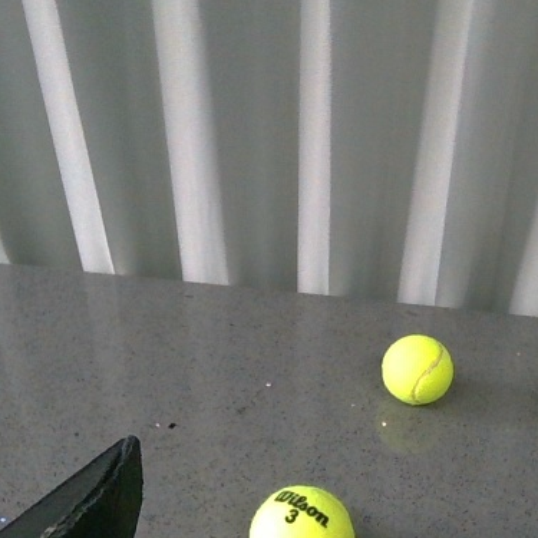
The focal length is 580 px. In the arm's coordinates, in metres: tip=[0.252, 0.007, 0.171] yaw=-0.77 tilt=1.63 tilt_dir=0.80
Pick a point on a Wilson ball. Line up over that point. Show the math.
Wilson ball: at (301, 537)
Where the gripper would land: below the picture
Error right in the picture ≈ -0.013 m
Error up in the picture ≈ 0.174 m
Picture right, in the arm's axes = (cos(yaw), sin(yaw)) = (cos(-0.77), sin(-0.77)) = (0.718, -0.696)
Picture up, in the arm's axes = (-sin(yaw), cos(yaw)) = (0.696, 0.718)
Move = error right × picture right + error up × picture up = -0.013 × (0.718, -0.696) + 0.174 × (0.696, 0.718) = (0.112, 0.134) m
New position = tip + move = (0.252, 0.007) + (0.112, 0.134) = (0.364, 0.141) m
Length of the move = √(0.112² + 0.134²) = 0.175 m
Already lined up (within 0.02 m)? 0.175 ≥ 0.02, so no
